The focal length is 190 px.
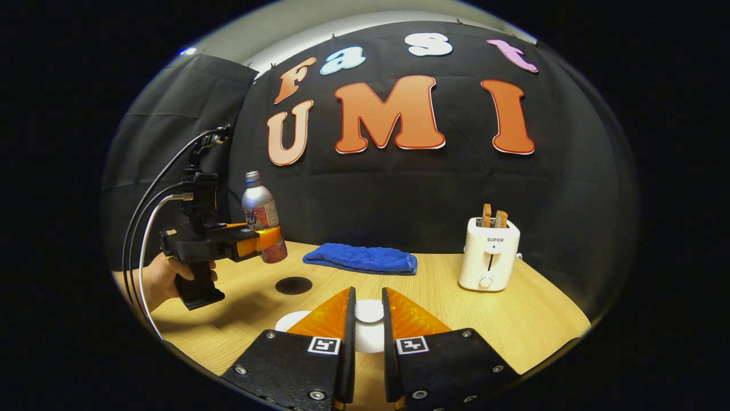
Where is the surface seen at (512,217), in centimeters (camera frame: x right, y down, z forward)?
(45.2, 2.7, 43.1)

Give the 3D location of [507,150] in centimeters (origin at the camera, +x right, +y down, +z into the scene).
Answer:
(40.9, -19.5, 38.7)

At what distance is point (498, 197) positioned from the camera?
443 mm

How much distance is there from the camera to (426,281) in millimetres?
415

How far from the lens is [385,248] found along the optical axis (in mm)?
614

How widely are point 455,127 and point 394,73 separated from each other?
349mm

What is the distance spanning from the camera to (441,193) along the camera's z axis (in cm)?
52.5

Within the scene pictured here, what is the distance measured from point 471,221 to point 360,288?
0.34 metres

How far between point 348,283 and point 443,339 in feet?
1.34

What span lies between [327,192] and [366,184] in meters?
0.17

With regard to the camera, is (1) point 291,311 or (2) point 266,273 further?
(2) point 266,273

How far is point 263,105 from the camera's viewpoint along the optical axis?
32.88 inches

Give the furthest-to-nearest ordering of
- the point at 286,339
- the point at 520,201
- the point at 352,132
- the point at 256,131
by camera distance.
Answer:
1. the point at 256,131
2. the point at 352,132
3. the point at 520,201
4. the point at 286,339

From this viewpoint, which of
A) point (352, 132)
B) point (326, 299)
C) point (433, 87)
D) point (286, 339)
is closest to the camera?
point (286, 339)

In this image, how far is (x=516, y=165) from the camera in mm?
387

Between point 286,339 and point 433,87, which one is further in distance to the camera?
point 433,87

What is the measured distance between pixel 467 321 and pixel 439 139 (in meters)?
0.53

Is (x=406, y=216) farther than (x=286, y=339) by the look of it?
Yes

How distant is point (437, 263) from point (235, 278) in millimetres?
626

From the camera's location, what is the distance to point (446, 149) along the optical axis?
0.48 metres

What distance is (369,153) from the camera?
593 mm

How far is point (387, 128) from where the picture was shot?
54.7cm

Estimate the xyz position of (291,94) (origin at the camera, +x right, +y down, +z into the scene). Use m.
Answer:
(-0.411, -0.710, 0.733)
